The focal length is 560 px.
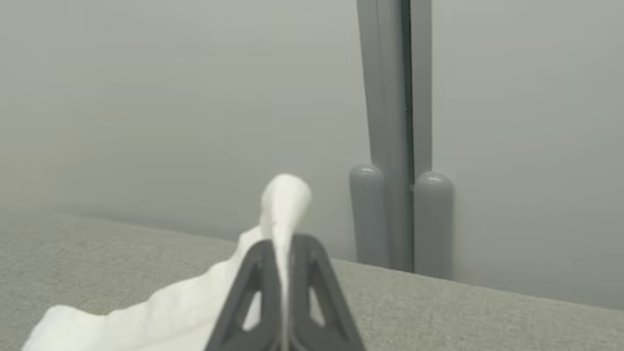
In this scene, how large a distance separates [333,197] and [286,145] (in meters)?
0.081

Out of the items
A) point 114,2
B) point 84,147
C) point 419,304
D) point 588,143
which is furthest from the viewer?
point 84,147

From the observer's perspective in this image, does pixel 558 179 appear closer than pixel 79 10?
Yes

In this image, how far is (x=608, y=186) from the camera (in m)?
0.507

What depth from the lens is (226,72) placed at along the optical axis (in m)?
0.611

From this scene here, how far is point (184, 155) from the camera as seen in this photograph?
70.5 cm

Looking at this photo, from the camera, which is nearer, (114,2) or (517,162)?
(517,162)

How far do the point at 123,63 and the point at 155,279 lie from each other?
43.2cm

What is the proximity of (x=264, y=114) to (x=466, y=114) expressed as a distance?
217 millimetres

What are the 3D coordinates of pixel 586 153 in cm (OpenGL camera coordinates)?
(23.4, 1.9, -50.0)

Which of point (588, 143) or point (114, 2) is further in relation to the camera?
point (114, 2)

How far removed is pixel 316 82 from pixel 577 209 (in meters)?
0.275

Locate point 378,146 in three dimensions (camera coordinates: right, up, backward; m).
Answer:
(0.066, 0.031, -0.591)

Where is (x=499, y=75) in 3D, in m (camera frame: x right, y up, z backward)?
(0.157, 0.085, -0.495)

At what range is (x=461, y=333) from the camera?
0.821ft

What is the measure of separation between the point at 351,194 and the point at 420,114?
12.5 cm

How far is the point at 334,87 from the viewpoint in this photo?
0.570 meters

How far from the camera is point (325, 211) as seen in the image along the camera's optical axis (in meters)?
0.659

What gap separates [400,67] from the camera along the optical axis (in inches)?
21.45

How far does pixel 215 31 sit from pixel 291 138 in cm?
14.0

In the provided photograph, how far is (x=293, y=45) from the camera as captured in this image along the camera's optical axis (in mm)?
563

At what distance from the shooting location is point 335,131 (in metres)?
0.598

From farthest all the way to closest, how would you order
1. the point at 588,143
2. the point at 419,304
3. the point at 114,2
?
the point at 114,2
the point at 588,143
the point at 419,304
